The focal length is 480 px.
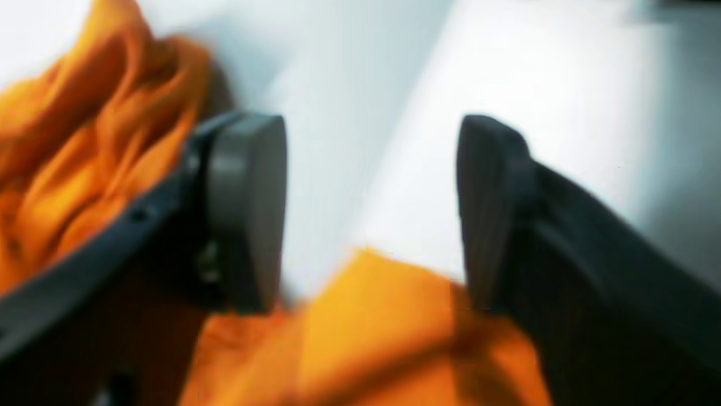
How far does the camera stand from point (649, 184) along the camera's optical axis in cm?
18.9

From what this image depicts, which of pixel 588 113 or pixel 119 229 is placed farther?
pixel 588 113

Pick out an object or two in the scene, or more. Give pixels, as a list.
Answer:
- shirt (366, 385)

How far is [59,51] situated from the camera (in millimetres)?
282

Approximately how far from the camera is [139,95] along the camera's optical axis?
23.3cm

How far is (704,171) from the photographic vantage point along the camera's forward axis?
0.609 feet

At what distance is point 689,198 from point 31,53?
0.35 metres

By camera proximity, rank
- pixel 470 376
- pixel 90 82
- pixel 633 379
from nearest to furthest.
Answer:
pixel 633 379
pixel 470 376
pixel 90 82

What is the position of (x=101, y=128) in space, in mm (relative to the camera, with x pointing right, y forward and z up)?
(-129, 239, 38)

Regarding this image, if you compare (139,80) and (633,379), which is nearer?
(633,379)

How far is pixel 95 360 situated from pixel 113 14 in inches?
8.58

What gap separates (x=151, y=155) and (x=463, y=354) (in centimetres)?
16.9

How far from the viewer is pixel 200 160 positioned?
0.279ft

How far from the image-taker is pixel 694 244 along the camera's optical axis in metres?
0.18

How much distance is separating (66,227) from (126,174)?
4.3 centimetres

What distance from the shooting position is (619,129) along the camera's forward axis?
0.647ft

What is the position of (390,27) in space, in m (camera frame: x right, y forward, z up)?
(0.015, 0.235, 0.088)

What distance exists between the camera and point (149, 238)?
0.244ft
